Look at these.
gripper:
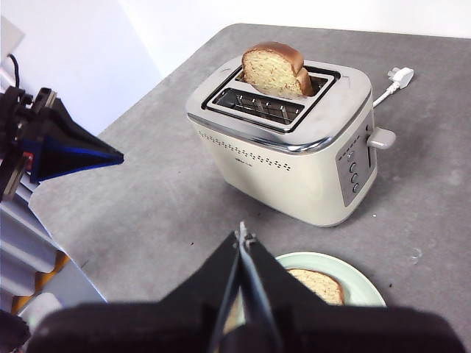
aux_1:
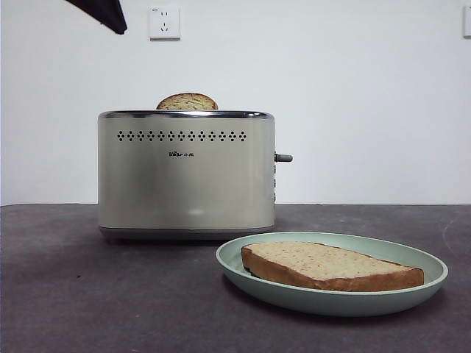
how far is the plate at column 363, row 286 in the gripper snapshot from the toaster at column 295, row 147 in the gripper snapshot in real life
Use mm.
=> 200 mm.
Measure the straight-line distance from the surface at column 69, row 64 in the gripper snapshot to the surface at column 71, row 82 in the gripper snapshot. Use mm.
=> 64 mm.
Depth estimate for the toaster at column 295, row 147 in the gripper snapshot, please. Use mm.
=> 362 mm.
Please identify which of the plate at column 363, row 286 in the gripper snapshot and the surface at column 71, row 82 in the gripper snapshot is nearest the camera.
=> The plate at column 363, row 286 in the gripper snapshot.
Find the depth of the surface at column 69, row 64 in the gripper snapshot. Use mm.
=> 1233 mm.
